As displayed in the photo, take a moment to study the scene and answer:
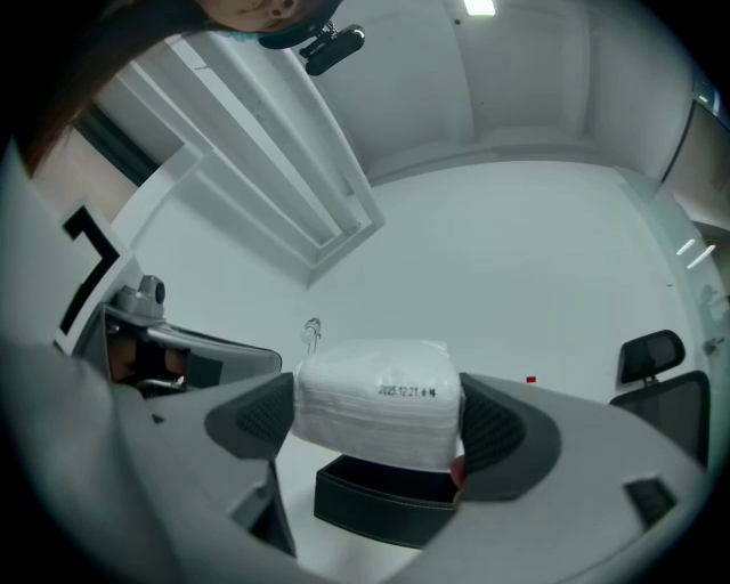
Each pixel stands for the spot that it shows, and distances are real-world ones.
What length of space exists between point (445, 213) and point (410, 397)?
109.8cm

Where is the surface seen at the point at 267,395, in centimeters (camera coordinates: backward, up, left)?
(-6.0, -4.5, 4.3)

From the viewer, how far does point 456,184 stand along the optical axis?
1002 mm

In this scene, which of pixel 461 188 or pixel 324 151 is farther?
pixel 324 151

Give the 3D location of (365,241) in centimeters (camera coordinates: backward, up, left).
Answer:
(-110.8, 31.8, 1.2)

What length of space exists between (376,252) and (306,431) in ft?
3.270

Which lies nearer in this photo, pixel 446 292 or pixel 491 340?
pixel 491 340

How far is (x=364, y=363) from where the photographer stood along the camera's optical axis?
0.085m

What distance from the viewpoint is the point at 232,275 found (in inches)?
27.83

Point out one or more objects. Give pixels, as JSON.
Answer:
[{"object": "open container", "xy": [382, 497]}]

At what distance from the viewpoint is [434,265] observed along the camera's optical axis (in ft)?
2.704

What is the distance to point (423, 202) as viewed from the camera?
1047 mm

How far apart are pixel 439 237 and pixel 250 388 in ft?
3.235

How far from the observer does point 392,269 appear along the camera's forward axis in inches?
36.10

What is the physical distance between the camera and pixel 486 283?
0.674 metres

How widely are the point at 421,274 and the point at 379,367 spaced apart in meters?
0.806

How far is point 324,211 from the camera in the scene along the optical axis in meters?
1.174

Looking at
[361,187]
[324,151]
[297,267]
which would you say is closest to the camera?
[361,187]
